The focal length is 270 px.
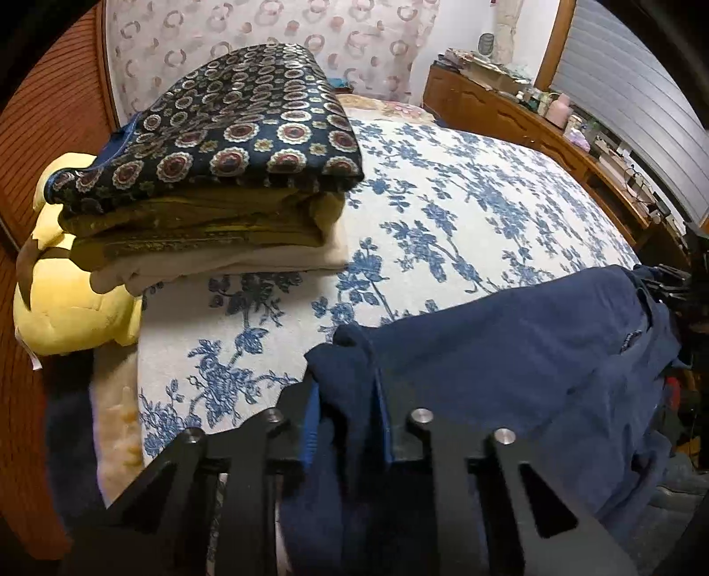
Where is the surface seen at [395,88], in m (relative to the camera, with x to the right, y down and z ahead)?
(0.359, -1.550, 1.559)

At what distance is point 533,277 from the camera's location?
0.19 m

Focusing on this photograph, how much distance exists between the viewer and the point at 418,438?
71 mm

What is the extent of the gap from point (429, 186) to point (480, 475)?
0.23 m

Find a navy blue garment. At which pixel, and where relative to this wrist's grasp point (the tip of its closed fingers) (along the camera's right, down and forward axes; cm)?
(510, 355), offset (9.8, -0.1, 1.0)

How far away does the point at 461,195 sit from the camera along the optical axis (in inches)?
9.00

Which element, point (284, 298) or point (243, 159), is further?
point (284, 298)

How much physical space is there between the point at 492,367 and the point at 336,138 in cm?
14.2

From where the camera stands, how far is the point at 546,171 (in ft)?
1.09

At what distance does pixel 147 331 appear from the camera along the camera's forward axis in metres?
0.12

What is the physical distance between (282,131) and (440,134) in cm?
30.2

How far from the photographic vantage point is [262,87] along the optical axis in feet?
0.48

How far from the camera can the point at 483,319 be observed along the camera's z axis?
14.9cm

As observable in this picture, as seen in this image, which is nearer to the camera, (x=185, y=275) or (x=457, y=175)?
(x=185, y=275)

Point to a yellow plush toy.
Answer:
[62,293]

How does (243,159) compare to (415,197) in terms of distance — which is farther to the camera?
(415,197)

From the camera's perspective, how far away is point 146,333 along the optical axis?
0.398 ft

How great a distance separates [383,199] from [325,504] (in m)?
0.20

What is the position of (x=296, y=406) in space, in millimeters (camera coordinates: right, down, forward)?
(-17, 36, 87)
